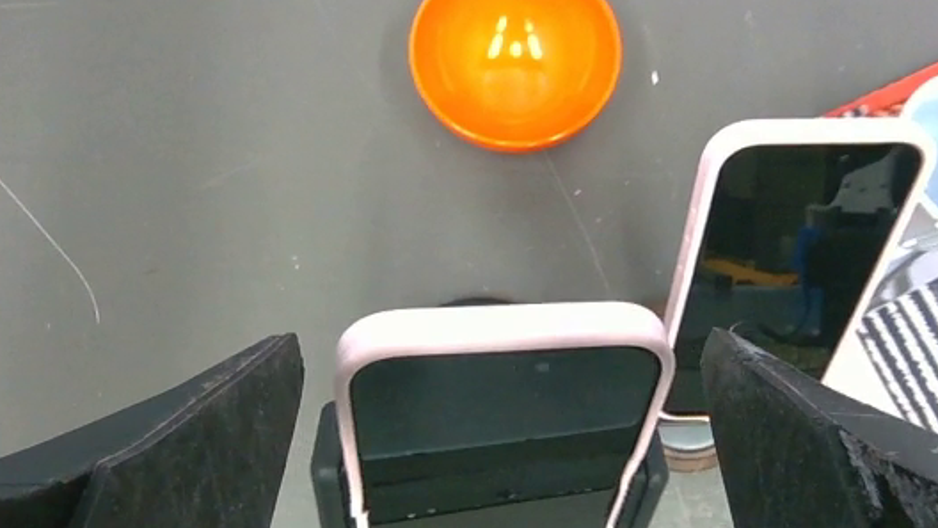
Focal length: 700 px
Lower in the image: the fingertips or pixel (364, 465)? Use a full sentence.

In the image, pixel (364, 465) appears lower than the fingertips.

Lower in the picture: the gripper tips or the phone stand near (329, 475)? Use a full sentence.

The phone stand near (329, 475) is lower in the picture.

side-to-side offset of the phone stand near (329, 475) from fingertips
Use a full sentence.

Centering the tool tip on the phone stand near (329, 475) calls for a sideways translation of 0.043 m left.

